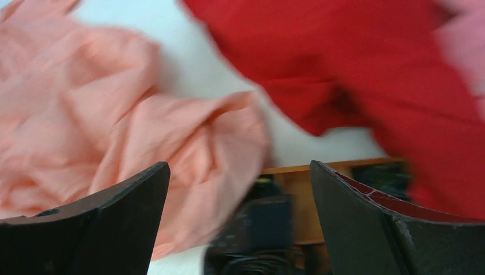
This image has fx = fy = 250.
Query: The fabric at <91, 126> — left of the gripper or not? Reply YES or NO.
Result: YES
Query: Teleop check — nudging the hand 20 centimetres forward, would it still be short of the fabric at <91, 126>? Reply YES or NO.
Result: NO
